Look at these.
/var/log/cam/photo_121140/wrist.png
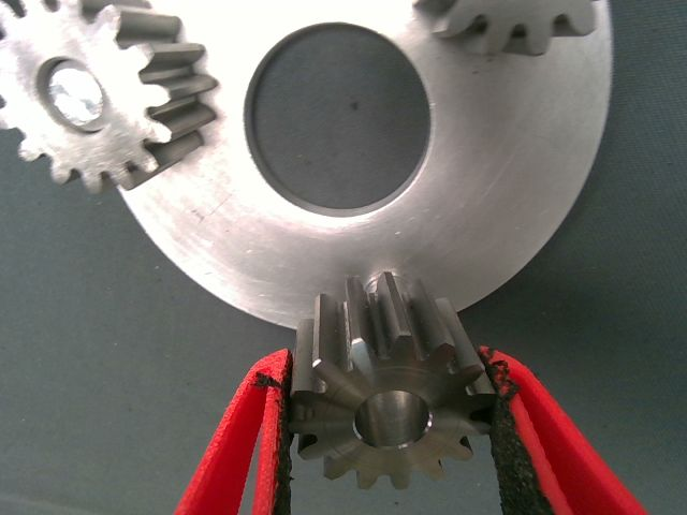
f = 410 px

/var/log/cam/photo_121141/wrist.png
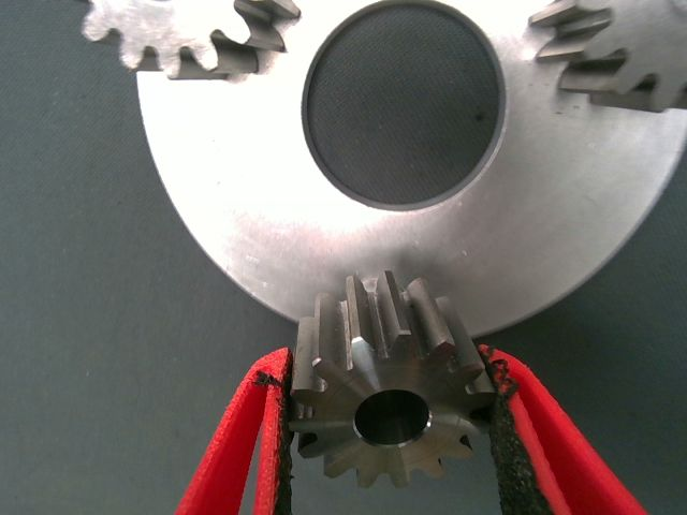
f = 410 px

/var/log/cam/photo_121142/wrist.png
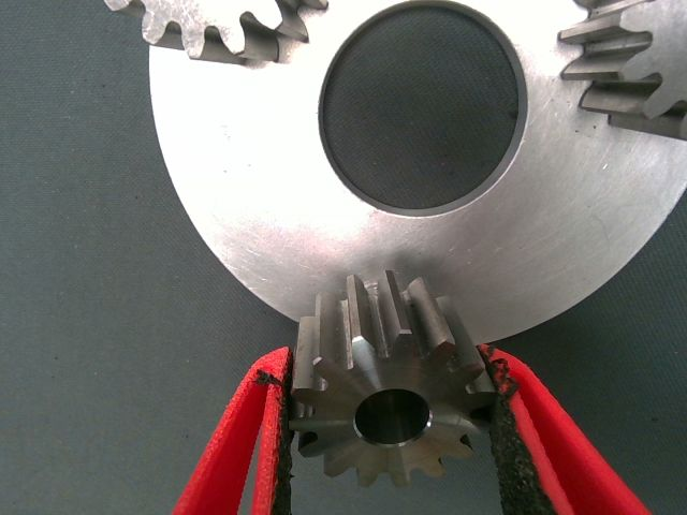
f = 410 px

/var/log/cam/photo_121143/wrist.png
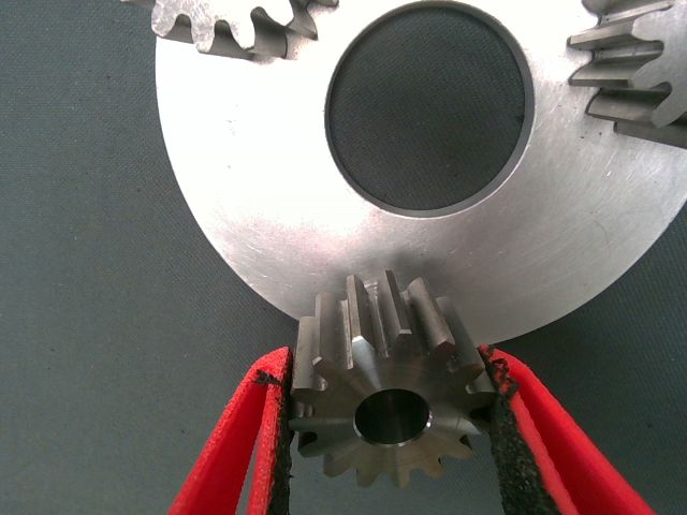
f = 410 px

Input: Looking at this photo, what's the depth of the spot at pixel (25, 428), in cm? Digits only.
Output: 17.0
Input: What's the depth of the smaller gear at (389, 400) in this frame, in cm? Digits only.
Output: 8.7
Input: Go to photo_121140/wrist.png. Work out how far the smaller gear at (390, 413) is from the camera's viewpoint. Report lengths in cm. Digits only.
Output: 8.5
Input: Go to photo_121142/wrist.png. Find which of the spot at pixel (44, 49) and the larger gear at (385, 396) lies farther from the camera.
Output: spot at pixel (44, 49)
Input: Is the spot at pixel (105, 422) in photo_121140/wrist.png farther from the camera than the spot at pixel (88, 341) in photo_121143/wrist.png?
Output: Yes
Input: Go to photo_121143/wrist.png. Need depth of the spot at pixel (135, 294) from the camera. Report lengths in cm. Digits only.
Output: 14.1
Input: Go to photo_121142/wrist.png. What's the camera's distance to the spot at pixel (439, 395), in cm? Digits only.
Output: 8.1
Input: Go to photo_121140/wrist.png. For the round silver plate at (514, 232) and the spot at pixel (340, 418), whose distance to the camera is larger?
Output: round silver plate at (514, 232)
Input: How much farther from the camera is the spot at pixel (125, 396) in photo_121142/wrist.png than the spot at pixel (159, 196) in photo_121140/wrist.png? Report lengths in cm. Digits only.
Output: 3.1
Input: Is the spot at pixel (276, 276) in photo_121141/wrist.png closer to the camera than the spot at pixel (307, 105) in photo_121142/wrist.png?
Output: No
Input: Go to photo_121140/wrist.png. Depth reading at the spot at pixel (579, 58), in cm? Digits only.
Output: 10.5
